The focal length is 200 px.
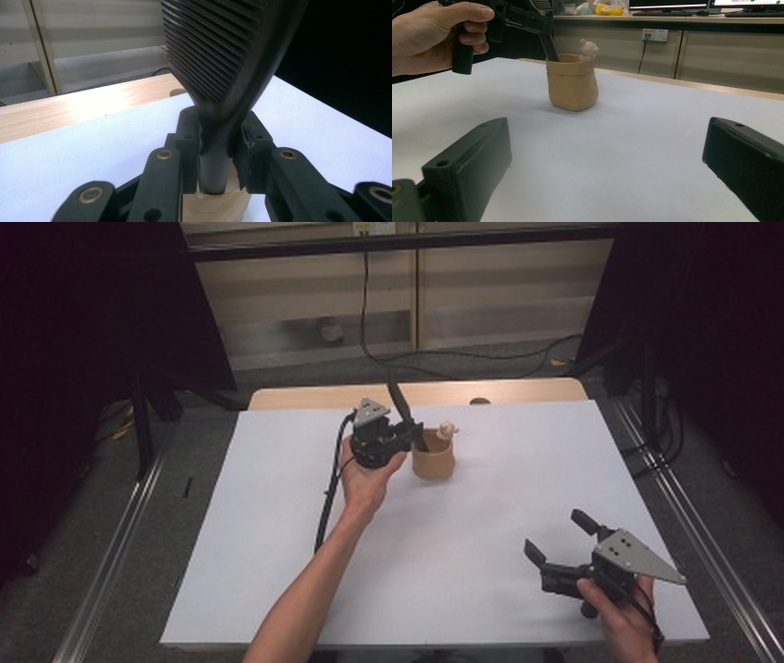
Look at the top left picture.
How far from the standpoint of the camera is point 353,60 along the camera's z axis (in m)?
0.820

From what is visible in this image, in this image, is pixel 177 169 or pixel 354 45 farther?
pixel 354 45

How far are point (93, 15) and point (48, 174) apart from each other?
4.119 feet

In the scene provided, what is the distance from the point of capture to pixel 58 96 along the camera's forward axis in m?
0.318

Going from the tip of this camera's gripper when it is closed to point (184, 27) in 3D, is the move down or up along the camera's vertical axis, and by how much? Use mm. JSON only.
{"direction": "up", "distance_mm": 39}

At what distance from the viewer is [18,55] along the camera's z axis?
41.24 inches

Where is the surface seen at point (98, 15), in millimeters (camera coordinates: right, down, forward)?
(-586, -569, 1194)

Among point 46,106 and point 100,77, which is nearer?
point 46,106

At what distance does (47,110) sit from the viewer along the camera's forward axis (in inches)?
11.35

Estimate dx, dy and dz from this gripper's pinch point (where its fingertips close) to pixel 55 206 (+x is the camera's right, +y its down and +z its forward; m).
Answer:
(-0.133, 0.076, 0.061)

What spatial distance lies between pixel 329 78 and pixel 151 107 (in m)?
0.911

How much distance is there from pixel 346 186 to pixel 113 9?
139.9 cm

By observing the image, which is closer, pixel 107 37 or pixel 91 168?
pixel 91 168

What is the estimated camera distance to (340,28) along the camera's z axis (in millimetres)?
837

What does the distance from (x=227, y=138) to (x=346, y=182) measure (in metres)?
0.266

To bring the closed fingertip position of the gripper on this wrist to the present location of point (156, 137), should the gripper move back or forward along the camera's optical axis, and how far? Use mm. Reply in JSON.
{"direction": "forward", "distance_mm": 148}

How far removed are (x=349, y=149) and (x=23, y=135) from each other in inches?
18.32

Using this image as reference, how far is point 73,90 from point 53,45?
14.11 inches

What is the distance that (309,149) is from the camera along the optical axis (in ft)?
0.985

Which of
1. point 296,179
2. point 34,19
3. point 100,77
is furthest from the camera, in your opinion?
point 100,77

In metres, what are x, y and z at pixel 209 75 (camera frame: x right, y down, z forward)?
(0.005, -0.013, 0.075)

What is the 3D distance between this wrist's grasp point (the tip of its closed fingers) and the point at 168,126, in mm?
176

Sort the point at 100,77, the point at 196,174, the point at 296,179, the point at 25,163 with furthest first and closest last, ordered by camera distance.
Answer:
the point at 100,77, the point at 25,163, the point at 196,174, the point at 296,179

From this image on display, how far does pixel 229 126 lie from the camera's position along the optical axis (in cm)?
8.1

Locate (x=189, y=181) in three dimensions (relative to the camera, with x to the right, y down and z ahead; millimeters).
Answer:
(-2, 28, 80)

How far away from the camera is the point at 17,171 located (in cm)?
19.2

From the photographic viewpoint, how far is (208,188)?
0.385ft
